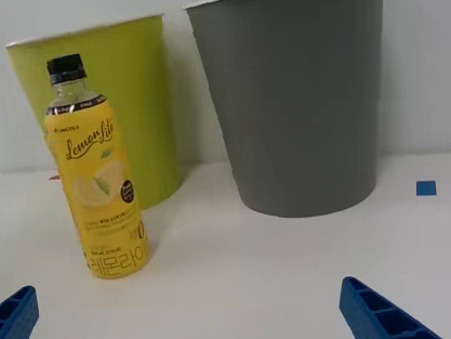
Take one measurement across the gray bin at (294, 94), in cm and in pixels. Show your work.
True size ≈ 16.7 cm
Edge pixels: (219, 117), (379, 83)
Size in the image = √((379 − 219)² + (117 − 83)²) = 164 px
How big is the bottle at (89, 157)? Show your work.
True size ≈ 20.5 cm
Edge pixels: (59, 56), (124, 274)
Size in the image = √((124 − 59)² + (274 − 56)²) = 227 px
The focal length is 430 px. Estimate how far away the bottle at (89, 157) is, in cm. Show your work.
Distance = focal length × true size ÷ size in the image = 430 × 20.5 ÷ 227 = 38.8 cm
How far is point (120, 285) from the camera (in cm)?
39.5
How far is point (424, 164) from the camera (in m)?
0.51
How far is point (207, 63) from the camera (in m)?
0.44
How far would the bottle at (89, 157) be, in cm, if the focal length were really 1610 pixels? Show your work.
Distance = focal length × true size ÷ size in the image = 1610 × 20.5 ÷ 227 = 145.4 cm
